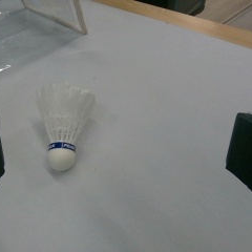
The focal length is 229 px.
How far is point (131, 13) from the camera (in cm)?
45.5
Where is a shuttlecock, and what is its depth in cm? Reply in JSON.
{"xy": [62, 126], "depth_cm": 22.0}
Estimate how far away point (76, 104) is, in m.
0.23
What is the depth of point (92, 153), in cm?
23.2
